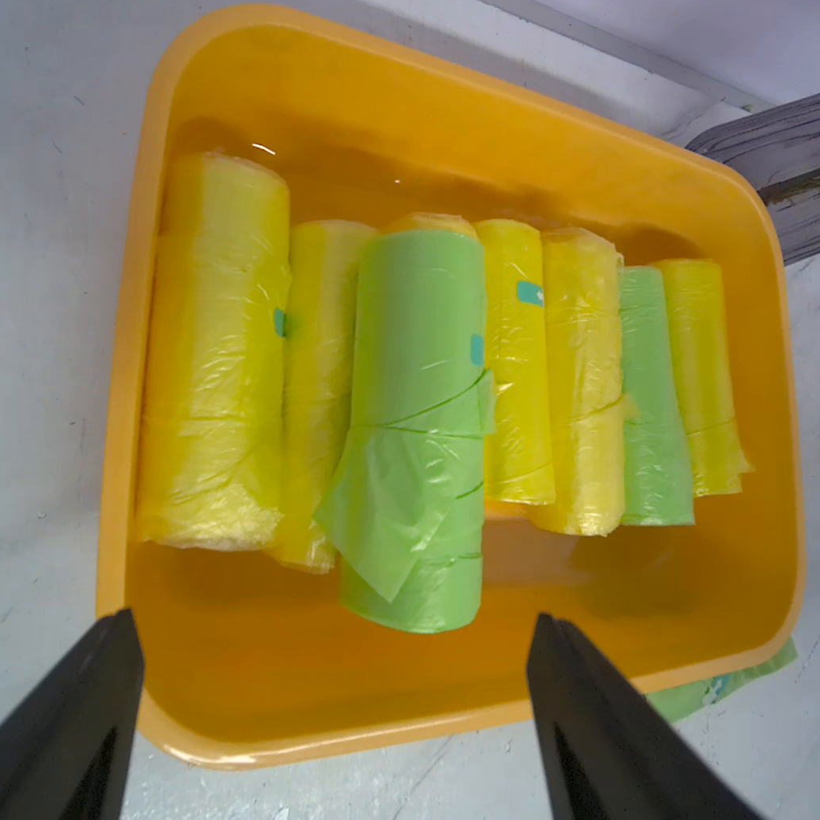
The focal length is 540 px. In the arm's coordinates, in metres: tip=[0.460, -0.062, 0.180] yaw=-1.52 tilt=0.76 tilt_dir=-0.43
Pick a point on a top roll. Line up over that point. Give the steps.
Top roll: at (418, 438)
Spot straight below the gripper: (241, 556)
Error right in the picture: about 0.049 m
Error up in the picture: about 0.038 m
Picture right, in the arm's axes = (cos(yaw), sin(yaw)) = (cos(-1.52), sin(-1.52)) = (0.051, -0.999)
Picture up, in the arm's axes = (-sin(yaw), cos(yaw)) = (0.999, 0.051)
Move = error right * picture right + error up * picture up = 0.049 * (0.051, -0.999) + 0.038 * (0.999, 0.051) = (0.040, -0.047) m
Goal = tip + move = (0.460, -0.062) + (0.040, -0.047) = (0.500, -0.109) m
Length of the move = sqrt(0.040^2 + (-0.047)^2) = 0.062 m
Lined up before moving (within 0.02 m)? 0.062 >= 0.02, so no
